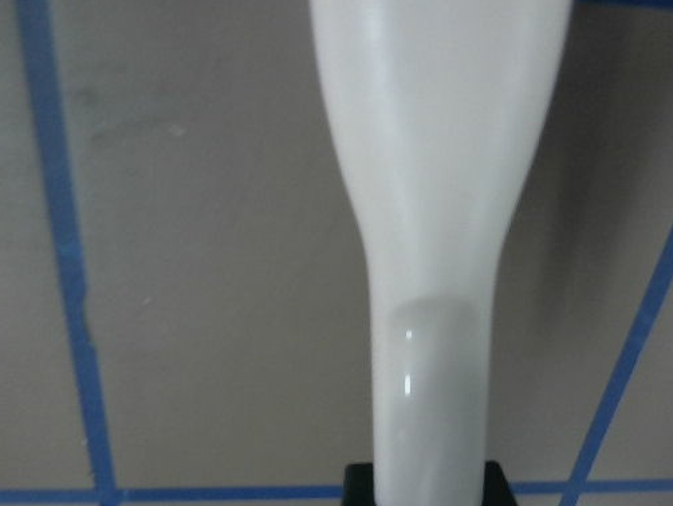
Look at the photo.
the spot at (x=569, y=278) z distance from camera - 26 centimeters
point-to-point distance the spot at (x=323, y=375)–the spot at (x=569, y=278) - 11 centimeters
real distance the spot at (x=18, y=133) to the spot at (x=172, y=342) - 10 centimeters
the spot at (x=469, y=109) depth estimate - 12 centimeters
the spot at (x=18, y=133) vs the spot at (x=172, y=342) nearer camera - the spot at (x=18, y=133)
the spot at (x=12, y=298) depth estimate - 25 centimeters
